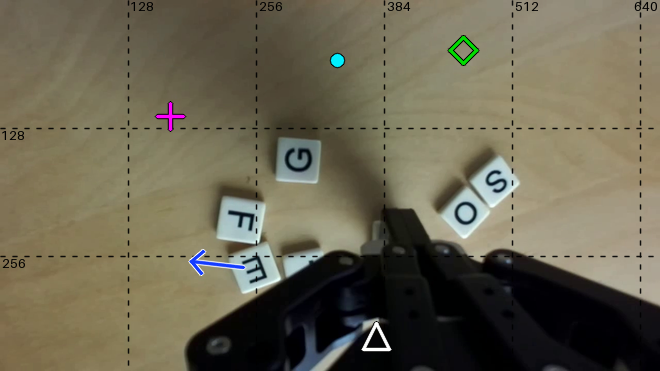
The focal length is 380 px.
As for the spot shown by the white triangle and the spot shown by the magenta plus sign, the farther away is the spot shown by the magenta plus sign.
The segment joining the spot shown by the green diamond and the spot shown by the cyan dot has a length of 6 centimetres.
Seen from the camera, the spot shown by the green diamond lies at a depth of 17 centimetres.
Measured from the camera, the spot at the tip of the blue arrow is 17 centimetres away.
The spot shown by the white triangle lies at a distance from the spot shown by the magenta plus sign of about 12 centimetres.
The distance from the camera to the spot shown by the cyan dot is 16 centimetres.
